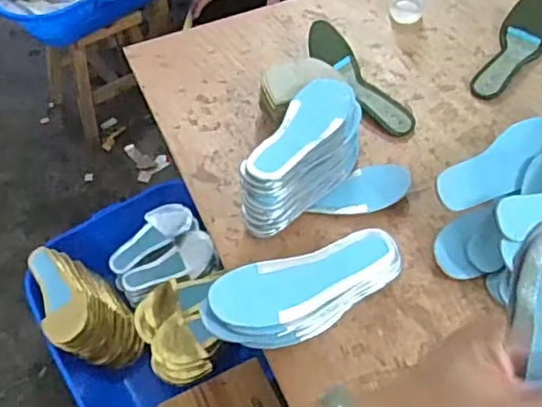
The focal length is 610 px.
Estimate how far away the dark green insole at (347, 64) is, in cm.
106.3
